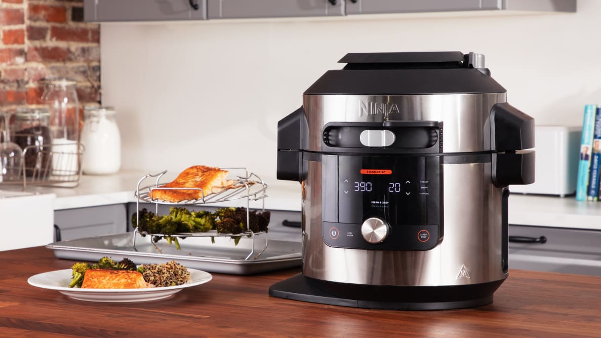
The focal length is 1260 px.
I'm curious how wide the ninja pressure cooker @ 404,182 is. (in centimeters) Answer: 33.6cm wide.
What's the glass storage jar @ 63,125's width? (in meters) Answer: 0.084m
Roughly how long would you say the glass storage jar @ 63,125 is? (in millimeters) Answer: Roughly 281mm.
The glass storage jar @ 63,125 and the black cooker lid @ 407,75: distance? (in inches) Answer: Estimated: 87.7in.
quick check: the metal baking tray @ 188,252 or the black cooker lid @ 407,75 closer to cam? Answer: The closer one is the black cooker lid.
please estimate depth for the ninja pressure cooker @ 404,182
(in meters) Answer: The camera is 1.587m from the ninja pressure cooker @ 404,182.
